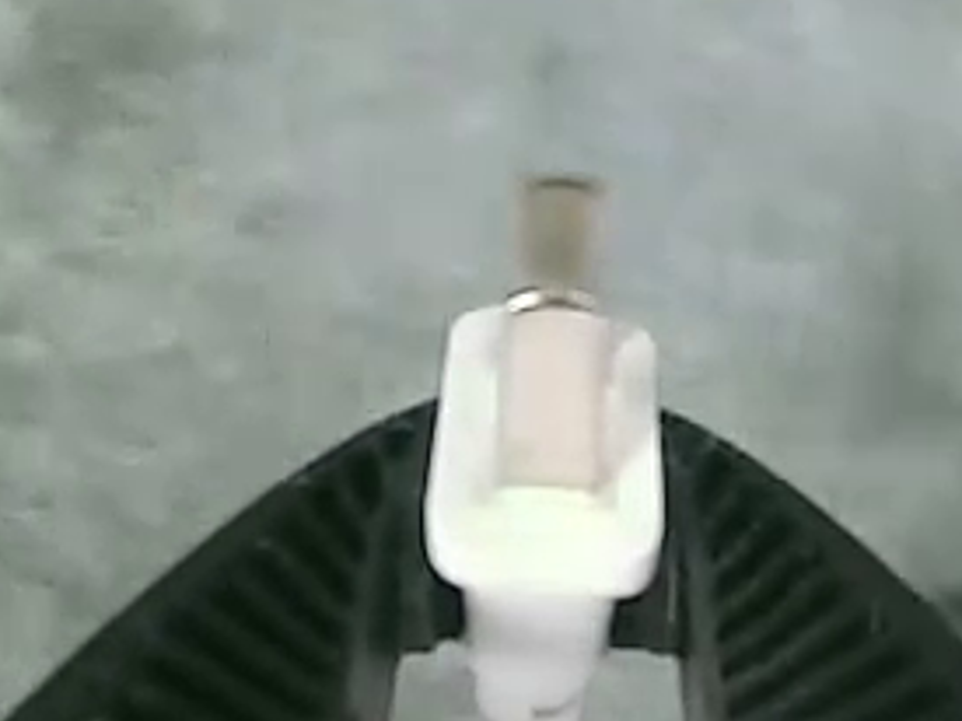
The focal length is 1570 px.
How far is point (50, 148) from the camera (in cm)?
19.4
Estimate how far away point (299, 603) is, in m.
0.10
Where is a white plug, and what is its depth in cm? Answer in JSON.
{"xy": [543, 488], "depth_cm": 11.7}
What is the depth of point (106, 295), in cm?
20.3
